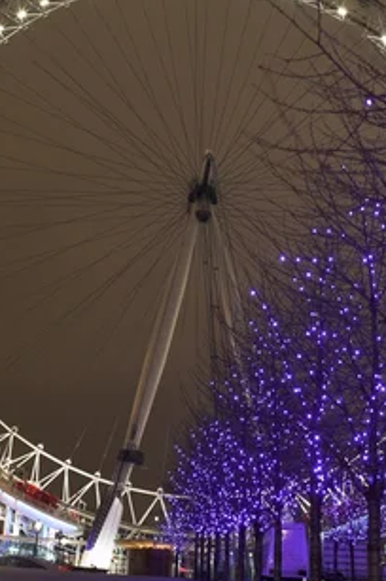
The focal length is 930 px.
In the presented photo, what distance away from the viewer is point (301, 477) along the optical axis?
26.0 metres

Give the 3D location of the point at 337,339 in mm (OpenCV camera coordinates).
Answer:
(3174, 1066, 20434)

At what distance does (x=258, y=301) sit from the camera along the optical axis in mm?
30310

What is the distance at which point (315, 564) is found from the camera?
76.0 ft

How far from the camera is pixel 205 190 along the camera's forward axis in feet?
175

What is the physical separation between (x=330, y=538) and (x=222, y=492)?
124 feet

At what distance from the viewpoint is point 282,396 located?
24.7 metres

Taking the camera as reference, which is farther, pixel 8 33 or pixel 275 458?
pixel 8 33

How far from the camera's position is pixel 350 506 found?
63.8 meters

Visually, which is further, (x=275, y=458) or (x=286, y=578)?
(x=286, y=578)

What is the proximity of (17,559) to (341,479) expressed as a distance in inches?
2440

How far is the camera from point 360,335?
1966cm

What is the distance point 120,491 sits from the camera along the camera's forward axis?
6223cm

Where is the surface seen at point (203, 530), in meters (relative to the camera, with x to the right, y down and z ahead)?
(0.69, 15.83, 62.33)

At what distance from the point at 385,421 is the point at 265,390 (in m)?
10.2

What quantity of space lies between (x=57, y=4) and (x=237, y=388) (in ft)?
83.6

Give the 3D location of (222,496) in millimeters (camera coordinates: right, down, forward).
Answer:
(1316, 9223, 42240)

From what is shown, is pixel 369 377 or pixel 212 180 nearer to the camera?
pixel 369 377

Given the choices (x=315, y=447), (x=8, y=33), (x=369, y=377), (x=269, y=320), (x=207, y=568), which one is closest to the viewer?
(x=369, y=377)

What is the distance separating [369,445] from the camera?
60.6 ft

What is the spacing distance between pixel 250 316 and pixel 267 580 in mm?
39375

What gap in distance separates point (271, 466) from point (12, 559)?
182 ft

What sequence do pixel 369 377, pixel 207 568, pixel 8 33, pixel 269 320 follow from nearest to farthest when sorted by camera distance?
1. pixel 369 377
2. pixel 269 320
3. pixel 8 33
4. pixel 207 568
